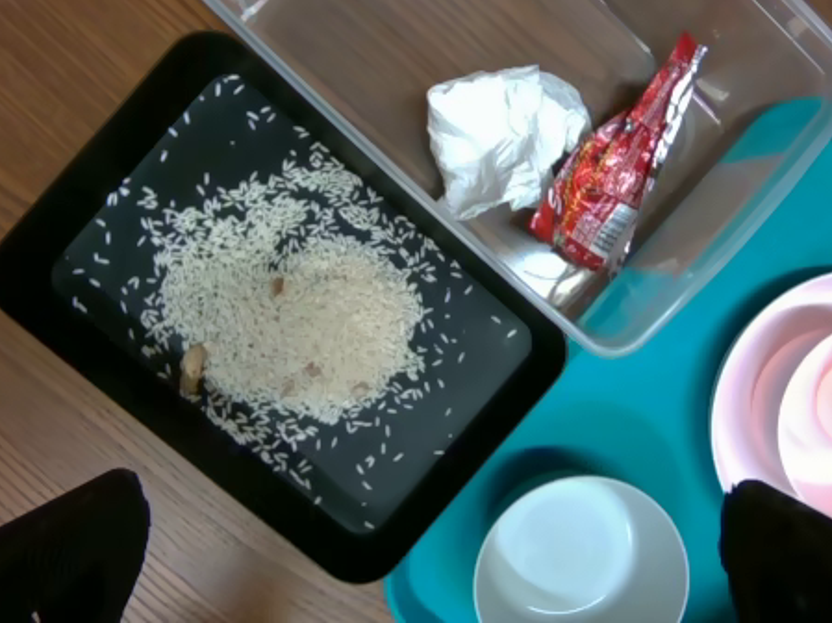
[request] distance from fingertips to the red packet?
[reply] about 28.4 cm
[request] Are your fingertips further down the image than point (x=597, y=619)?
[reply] no
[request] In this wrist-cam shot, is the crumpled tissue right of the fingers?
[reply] yes
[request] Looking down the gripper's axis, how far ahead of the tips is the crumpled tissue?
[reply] about 25.1 cm
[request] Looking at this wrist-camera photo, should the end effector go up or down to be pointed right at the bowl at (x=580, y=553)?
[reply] down
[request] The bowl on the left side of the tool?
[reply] no
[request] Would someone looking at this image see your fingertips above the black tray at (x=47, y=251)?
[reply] no
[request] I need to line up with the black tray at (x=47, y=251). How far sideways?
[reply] 22.1 cm left
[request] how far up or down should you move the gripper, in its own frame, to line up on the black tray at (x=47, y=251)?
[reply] 5.6 cm down
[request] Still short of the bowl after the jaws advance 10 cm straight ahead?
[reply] yes
